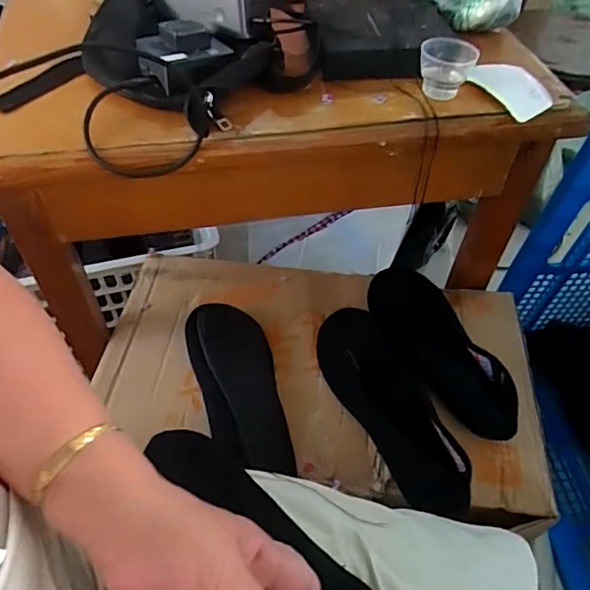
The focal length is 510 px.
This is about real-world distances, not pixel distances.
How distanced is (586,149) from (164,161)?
53.2cm

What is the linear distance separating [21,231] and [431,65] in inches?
17.49

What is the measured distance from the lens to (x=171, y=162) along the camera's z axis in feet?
1.527

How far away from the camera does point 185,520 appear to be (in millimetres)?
275

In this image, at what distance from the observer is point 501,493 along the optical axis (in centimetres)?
57.7

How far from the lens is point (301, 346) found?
2.143 ft

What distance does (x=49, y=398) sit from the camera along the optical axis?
11.59 inches

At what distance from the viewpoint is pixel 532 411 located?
25.46 inches

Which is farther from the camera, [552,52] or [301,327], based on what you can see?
[552,52]

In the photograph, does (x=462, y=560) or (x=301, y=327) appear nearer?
(x=462, y=560)

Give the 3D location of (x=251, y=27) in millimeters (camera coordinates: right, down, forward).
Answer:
(-44, -270, 516)

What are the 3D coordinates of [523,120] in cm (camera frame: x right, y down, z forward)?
(22.8, -17.4, 51.0)

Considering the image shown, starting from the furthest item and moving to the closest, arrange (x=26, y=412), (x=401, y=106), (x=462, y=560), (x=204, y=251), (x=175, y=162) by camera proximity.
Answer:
(x=204, y=251) → (x=401, y=106) → (x=175, y=162) → (x=462, y=560) → (x=26, y=412)

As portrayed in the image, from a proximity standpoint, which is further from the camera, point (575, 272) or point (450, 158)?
point (575, 272)

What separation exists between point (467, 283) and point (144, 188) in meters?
0.488

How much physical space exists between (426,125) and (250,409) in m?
0.366

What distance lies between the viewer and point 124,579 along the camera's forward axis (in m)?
0.277

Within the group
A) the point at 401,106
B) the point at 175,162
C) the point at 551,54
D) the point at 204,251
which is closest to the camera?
the point at 175,162

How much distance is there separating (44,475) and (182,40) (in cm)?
40.4

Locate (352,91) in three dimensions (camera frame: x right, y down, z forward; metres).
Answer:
(0.060, -0.211, 0.530)

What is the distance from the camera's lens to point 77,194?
47.8cm

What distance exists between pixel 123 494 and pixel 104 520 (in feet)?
0.057

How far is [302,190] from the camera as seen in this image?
533 mm
